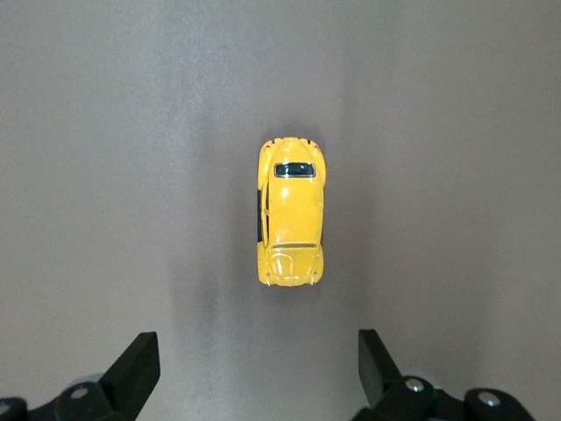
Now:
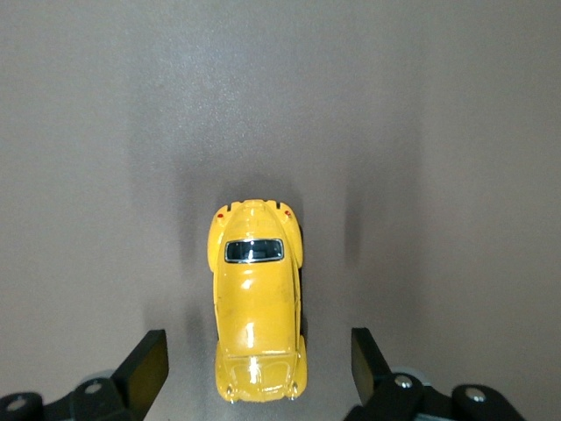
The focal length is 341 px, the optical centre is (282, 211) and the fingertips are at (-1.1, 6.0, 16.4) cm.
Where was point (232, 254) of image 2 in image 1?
[279, 171]
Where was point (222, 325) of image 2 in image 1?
[268, 223]
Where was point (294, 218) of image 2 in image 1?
[321, 152]
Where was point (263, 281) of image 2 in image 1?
[300, 190]
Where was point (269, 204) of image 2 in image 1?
[302, 141]
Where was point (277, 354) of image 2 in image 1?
[305, 246]
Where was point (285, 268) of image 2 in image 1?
[316, 183]
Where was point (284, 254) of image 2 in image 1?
[315, 173]
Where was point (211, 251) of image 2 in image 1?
[261, 171]
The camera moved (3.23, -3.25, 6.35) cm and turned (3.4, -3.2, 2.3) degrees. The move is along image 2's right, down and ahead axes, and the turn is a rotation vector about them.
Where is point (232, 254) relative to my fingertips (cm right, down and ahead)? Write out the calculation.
In image 1: (279, 171)
Lens distortion: small
Corrected for the turn = (279, 171) rotated by (-3.4, 3.2, -2.3) degrees = (297, 191)
Parallax in x = 297 - 232 = 65 px
Pixels from centre = 297 - 282 = 15 px
Depth = (focal length * move right - pixels from centre * move ahead) / parallax = (341 * 3.23 - 15 * 6.35) / 65 = (1101.43 - 95.25) / 65 = 1006.18 / 65 = 15.5 cm
Right of the camera = (x - centre x) * depth / focal length = (232 - 282) * 15.5 / 341 = -2.3 cm
Down from the camera = (y - centre y) * depth / focal length = (254 - 211) * 15.5 / 341 = 2.0 cm
From the fingertips = (right, down, depth) - fingertips = (-2.3, 2.0, 15.5) - (-1.1, 6.0, 16.4) = (-1.2, -4.0, -0.9) cm
Between the fingers? no
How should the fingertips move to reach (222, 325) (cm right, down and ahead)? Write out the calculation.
In image 1: (268, 223)
Lens distortion: small
Corrected for the turn = (268, 223) rotated by (-3.4, 3.2, -2.3) degrees = (288, 243)
Parallax in y = 243 - 325 = -82 px
Pixels from centre = 243 - 211 = 32 px
Depth = (focal length * move down - pixels from centre * move ahead) / parallax = (341 * (-3.25) - 32 * 6.35) / (-82) = (-1108.25 - 203.2) / (-82) = -1311.45 / (-82) = 16.0 cm
Right of the camera = (x - centre x) * depth / focal length = (222 - 282) * 16.0 / 341 = -2.8 cm
Down from the camera = (y - centre y) * depth / focal length = (325 - 211) * 16.0 / 341 = 5.3 cm
From the fingertips = (right, down, depth) - fingertips = (-2.8, 5.3, 16.0) - (-1.1, 6.0, 16.4) = (-1.7, -0.7, -0.4) cm
Between the fingers? yes
